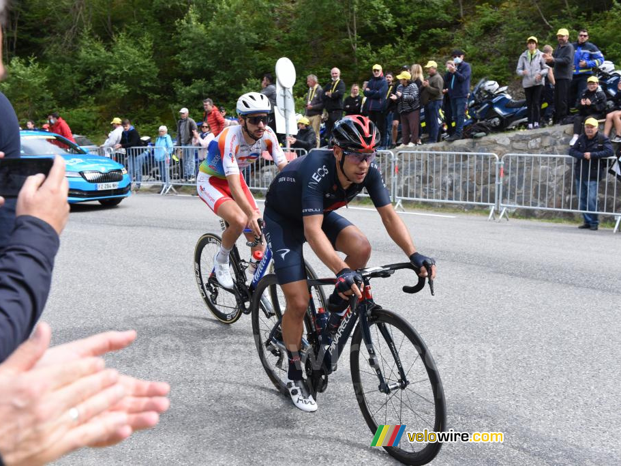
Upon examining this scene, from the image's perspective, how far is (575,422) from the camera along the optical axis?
439 cm

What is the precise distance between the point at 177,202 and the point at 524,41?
12657mm

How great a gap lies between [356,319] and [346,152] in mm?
1012

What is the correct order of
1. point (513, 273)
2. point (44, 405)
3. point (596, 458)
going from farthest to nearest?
point (513, 273)
point (596, 458)
point (44, 405)

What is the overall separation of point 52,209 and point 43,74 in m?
35.6

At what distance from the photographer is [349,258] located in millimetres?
4891

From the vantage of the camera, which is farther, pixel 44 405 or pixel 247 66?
pixel 247 66

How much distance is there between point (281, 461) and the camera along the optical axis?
399 centimetres

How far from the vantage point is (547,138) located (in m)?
14.8

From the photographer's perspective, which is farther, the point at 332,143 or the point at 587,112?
the point at 587,112

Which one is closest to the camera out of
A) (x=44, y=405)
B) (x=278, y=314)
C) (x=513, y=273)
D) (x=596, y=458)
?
(x=44, y=405)

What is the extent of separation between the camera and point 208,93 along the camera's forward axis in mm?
29563

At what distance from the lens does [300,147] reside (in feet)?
56.4

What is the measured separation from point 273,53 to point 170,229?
18826mm

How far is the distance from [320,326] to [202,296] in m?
2.68

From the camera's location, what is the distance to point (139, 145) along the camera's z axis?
20.9 meters

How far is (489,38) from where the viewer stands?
2444 cm

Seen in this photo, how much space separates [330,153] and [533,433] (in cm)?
213

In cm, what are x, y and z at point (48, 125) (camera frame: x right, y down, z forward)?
(-955, -393, 2634)

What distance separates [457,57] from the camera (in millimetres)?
16739

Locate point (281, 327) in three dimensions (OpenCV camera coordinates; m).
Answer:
(-0.20, 0.66, 5.00)

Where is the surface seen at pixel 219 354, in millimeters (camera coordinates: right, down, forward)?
(-752, 999, 5920)
